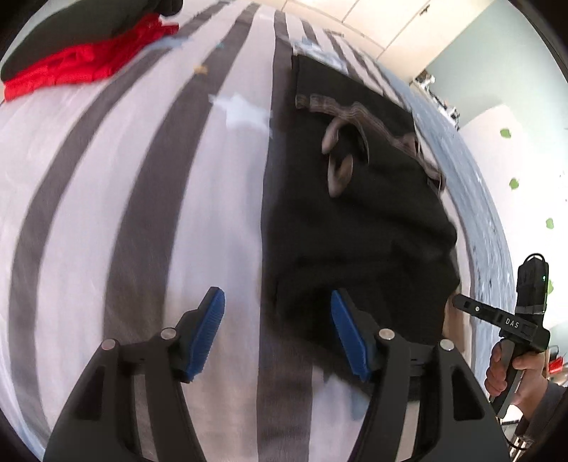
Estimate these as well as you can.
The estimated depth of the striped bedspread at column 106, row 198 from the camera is 12.8 cm.
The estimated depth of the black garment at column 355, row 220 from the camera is 17.2 cm.
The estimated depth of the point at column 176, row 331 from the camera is 7.4 cm.
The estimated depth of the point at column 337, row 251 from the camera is 15.5 cm.
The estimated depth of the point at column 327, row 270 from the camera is 14.9 cm.
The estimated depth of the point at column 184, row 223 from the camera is 14.8 cm.
